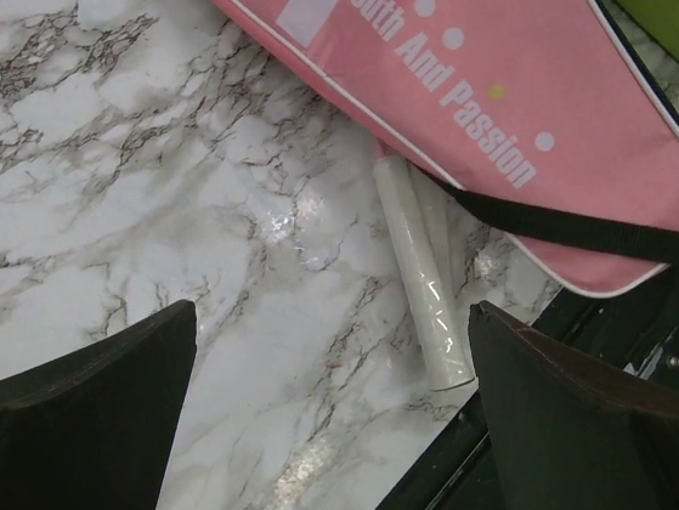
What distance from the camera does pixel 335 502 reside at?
1.072ft

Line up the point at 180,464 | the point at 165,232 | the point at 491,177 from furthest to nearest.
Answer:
1. the point at 165,232
2. the point at 180,464
3. the point at 491,177

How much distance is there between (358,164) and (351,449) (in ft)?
0.698

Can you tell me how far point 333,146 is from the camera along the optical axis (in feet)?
1.229

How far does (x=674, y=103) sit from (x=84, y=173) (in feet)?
1.735

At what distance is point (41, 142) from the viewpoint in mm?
334

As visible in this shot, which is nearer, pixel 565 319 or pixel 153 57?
pixel 153 57

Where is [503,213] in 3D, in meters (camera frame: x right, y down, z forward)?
(0.091, -0.023, 0.260)

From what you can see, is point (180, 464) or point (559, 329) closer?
point (180, 464)

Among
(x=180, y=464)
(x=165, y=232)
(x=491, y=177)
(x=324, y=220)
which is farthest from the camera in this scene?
(x=324, y=220)

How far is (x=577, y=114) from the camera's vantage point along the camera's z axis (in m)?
0.243

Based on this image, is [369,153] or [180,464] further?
[369,153]

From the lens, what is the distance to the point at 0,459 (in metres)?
0.067

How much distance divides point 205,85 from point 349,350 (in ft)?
0.746

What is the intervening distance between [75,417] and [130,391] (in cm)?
2.0

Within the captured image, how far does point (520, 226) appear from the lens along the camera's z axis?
0.258 metres

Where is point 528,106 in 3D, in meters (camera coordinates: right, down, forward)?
(0.101, -0.079, 0.248)

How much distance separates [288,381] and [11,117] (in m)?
0.267

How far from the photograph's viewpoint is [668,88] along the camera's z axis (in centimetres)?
45.3

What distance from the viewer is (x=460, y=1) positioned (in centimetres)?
24.6

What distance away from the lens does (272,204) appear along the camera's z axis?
357mm

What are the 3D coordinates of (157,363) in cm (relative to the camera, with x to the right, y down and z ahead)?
(-4.5, 2.7, 11.9)
